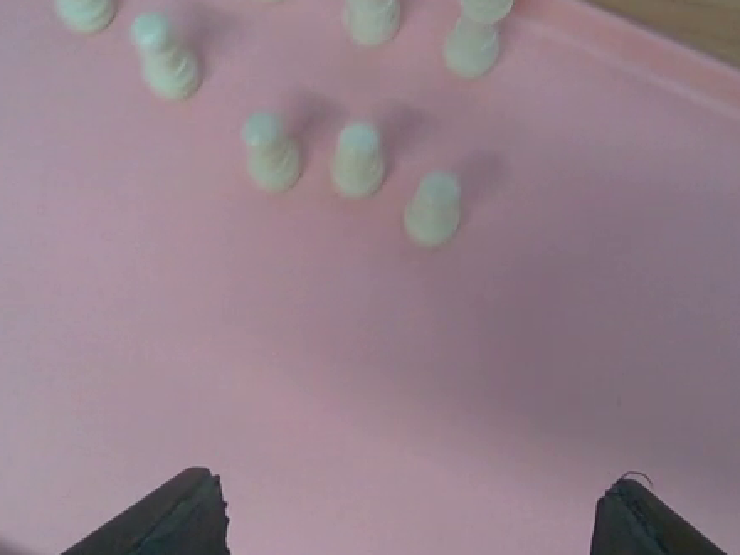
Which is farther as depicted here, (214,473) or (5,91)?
(5,91)

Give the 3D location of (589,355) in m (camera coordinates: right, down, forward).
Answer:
(0.063, 0.022, 0.186)

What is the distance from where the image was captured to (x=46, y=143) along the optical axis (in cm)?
19.8

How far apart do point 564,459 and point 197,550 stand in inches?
4.80

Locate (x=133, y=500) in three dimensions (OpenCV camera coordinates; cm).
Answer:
(-6.2, 5.9, 17.6)

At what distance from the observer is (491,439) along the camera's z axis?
18.0 centimetres

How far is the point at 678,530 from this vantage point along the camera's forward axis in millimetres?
72

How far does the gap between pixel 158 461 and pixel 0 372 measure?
50mm

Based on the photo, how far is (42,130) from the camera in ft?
0.651

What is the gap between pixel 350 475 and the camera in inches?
6.98

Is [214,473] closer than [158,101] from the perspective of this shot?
Yes

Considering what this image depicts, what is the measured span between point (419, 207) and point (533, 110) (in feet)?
0.175

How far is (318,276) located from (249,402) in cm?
4.0

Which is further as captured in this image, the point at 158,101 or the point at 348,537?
the point at 158,101

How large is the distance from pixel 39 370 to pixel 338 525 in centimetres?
9.1

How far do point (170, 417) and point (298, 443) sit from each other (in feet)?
0.115

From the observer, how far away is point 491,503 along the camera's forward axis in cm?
17.6

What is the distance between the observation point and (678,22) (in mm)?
215

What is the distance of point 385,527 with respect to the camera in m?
0.174

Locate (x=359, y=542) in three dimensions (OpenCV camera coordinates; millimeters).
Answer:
(-3, 70, 173)

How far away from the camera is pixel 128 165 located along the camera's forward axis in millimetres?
197
